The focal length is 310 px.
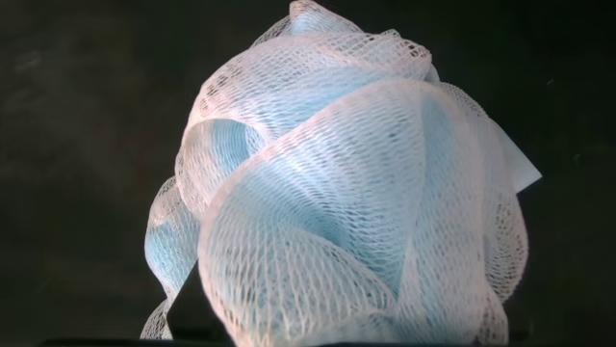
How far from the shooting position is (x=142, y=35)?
16.1 centimetres

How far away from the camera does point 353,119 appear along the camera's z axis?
64 millimetres

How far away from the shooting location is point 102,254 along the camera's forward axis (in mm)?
247

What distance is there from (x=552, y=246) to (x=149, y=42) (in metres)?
0.27

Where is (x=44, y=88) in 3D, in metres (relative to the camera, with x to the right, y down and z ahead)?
(-0.154, -0.052, 0.182)

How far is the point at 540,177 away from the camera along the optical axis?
0.18 metres

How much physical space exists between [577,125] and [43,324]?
0.46 m

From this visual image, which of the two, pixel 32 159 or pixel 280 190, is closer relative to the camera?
pixel 280 190

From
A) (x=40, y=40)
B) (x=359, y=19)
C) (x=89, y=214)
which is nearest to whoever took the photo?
(x=359, y=19)

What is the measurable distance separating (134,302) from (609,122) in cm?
35.6

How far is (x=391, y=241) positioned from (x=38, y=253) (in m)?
0.30

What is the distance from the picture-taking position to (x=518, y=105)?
6.31 inches

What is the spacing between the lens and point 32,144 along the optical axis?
0.664 ft

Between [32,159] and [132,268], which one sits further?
[132,268]

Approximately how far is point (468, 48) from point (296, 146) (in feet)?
0.42

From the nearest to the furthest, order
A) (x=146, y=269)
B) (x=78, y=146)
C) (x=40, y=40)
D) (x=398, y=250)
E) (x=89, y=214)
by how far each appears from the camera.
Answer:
(x=398, y=250)
(x=40, y=40)
(x=78, y=146)
(x=89, y=214)
(x=146, y=269)

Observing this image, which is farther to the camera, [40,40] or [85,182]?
[85,182]

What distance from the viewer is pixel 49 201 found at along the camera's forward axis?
0.738 ft

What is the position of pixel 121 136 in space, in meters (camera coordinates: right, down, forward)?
(-0.114, -0.025, 0.192)

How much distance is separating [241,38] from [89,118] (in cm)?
10.9

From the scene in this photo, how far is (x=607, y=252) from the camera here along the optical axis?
198 mm

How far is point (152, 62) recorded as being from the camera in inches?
6.60

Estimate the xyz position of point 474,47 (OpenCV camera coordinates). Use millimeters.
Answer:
(81, -62, 150)
